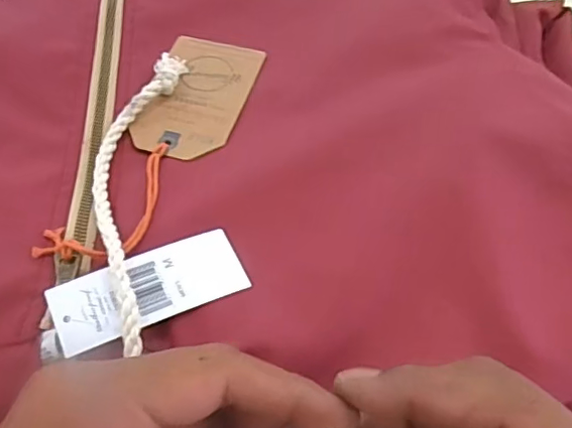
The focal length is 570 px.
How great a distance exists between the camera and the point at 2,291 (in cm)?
23.4

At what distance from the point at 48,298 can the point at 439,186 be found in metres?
0.18

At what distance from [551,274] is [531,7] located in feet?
0.82

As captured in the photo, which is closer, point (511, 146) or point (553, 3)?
point (511, 146)

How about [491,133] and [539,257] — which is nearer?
[539,257]

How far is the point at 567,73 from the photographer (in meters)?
0.40

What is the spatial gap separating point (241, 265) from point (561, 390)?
0.14 meters

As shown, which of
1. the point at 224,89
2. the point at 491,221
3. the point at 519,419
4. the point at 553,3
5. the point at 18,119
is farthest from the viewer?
the point at 553,3

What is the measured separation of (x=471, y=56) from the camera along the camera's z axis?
32.3cm

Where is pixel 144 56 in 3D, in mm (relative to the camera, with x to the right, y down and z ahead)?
(-87, -97, 345)

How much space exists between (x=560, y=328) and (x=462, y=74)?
0.454 feet

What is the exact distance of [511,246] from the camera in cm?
25.1

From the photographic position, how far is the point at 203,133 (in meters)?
0.31

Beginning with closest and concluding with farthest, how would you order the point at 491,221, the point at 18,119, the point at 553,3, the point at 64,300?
the point at 64,300 < the point at 491,221 < the point at 18,119 < the point at 553,3

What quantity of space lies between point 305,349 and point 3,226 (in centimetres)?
14.7

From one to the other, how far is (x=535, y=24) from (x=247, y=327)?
31.1 centimetres

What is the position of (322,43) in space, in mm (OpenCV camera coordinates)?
(21, -103, 348)

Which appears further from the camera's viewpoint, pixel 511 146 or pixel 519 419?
pixel 511 146

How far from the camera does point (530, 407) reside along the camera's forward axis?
0.16 meters

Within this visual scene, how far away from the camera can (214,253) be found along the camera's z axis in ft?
0.84

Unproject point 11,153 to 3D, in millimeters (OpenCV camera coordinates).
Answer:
(-142, -31, 283)

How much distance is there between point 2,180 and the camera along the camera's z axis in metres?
0.27

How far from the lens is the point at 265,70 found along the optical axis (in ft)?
1.12
